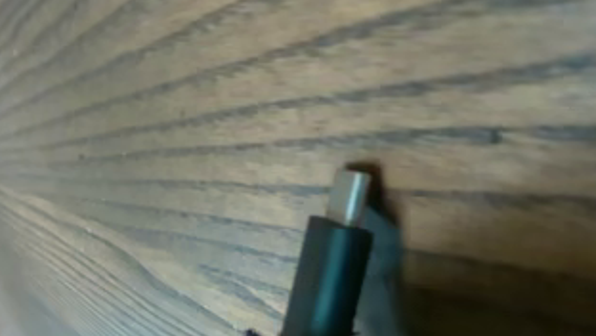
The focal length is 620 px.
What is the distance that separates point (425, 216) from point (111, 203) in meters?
0.113

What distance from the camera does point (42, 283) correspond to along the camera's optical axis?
29.7cm

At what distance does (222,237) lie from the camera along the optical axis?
129 mm

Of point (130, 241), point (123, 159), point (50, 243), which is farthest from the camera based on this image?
point (50, 243)

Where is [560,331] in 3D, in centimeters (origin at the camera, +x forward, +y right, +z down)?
(7.3, 3.1, 1.9)

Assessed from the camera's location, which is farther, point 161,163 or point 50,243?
point 50,243

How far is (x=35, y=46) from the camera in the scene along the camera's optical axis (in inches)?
6.58

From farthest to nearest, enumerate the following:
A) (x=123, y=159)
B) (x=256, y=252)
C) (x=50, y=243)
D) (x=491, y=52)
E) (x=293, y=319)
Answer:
1. (x=50, y=243)
2. (x=123, y=159)
3. (x=256, y=252)
4. (x=293, y=319)
5. (x=491, y=52)

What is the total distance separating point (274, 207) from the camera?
0.109 metres

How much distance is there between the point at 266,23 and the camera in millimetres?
90

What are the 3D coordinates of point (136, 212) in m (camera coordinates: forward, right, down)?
(0.161, -0.041, 0.011)

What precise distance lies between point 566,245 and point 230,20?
0.192 feet

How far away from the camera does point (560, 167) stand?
0.208ft

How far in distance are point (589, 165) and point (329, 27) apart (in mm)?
36

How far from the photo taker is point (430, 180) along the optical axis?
78 mm

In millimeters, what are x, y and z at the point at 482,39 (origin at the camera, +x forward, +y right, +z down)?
(64, 19, -14)

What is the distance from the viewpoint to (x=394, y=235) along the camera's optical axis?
0.088 meters

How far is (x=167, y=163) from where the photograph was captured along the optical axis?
0.135 m

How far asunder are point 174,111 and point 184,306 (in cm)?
6.3

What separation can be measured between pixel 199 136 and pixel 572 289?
73 mm

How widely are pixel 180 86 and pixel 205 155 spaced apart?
1.4 centimetres

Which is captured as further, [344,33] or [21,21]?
[21,21]

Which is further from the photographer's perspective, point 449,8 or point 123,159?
point 123,159
